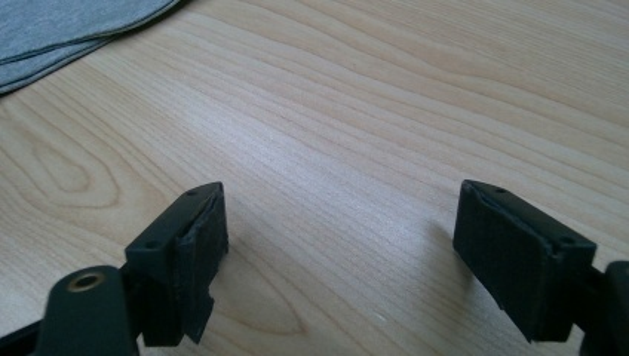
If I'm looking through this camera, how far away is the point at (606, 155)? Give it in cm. 12.2 cm
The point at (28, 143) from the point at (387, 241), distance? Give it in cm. 14.1 cm
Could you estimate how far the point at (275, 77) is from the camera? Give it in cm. 14.2 cm
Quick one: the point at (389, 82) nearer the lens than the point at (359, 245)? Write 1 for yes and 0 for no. 0
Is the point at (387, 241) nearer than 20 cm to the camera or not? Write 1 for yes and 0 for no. 1
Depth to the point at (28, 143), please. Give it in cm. 12.5 cm
